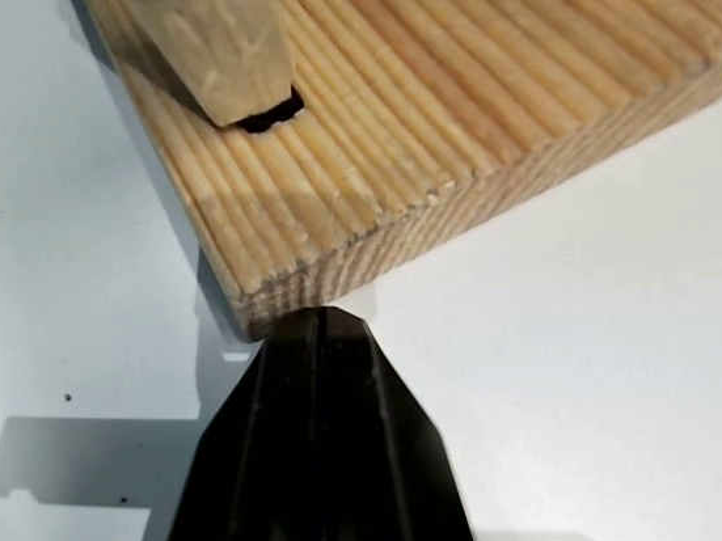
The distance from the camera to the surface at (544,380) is one hundred one millimetres.
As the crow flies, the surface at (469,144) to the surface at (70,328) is one hundred eight millimetres.
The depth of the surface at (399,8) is one hundred twelve millimetres.
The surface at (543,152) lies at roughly ninety-nine millimetres from the camera.
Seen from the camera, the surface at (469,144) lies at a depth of ninety-three millimetres.
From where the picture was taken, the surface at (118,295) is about one hundred one millimetres away.
